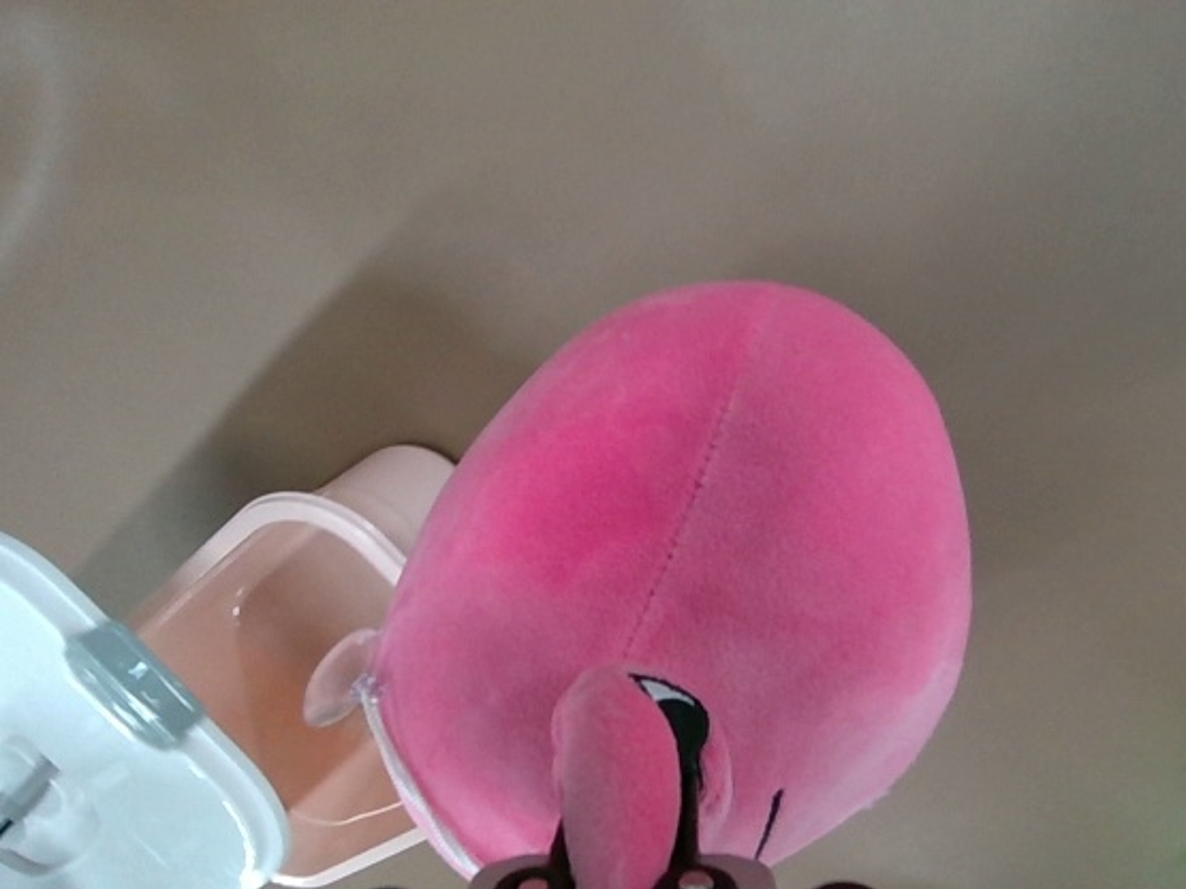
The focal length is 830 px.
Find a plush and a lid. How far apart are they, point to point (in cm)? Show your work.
Plush: pixel (710, 507), depth ≈ 16.6 cm
Lid: pixel (116, 759), depth ≈ 35.9 cm
Gap across the image ≈ 27.7 cm
Depth gap = 35.9 − 16.6 = 19.3 cm
Total distance = √(gap across the image² + depth gap²) = √(27.7² + 19.3²) = 33.8 cm
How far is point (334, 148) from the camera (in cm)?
48.3
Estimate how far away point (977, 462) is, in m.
0.502
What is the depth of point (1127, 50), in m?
0.386
